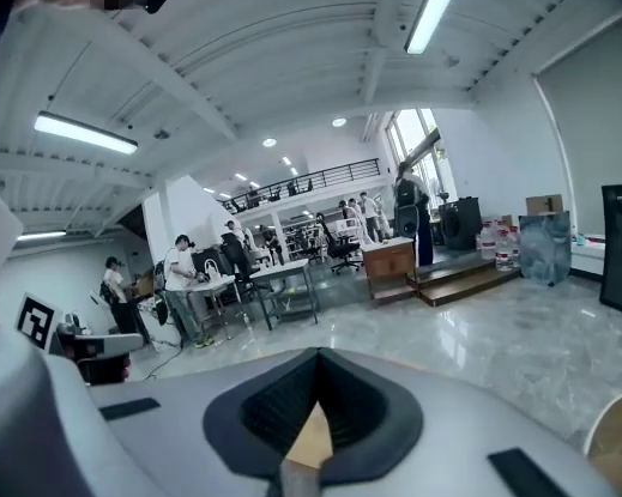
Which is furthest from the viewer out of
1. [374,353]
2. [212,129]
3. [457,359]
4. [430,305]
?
[212,129]

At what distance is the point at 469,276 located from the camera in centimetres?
196.2

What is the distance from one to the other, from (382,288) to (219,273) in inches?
98.31

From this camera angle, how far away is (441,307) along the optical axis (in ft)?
5.581

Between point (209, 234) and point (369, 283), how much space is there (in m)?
3.702

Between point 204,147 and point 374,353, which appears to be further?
point 204,147

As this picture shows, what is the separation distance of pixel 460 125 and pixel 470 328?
12.298 ft

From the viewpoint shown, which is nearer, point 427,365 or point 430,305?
point 427,365

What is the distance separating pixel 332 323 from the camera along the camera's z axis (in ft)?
6.898

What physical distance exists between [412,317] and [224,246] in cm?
289.5

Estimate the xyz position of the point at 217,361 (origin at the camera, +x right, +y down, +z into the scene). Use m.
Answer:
(-1.104, 1.303, 1.753)

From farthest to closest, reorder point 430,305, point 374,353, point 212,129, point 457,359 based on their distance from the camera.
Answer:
1. point 212,129
2. point 430,305
3. point 374,353
4. point 457,359

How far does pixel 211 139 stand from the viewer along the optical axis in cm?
241.5

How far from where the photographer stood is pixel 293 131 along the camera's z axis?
245.7cm

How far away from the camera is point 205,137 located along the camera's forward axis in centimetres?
230.3

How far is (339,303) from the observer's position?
2594 millimetres

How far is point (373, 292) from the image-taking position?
2.362 m

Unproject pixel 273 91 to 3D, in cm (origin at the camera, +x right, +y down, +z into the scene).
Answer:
(-47.6, -197.9, 185.4)

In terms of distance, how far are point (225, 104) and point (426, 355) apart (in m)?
3.396

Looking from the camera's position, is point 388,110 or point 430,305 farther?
point 388,110

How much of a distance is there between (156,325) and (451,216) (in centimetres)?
525.3

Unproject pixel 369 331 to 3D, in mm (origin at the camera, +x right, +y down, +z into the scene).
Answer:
(620, 873, 1735)

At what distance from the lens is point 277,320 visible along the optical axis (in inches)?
102.03
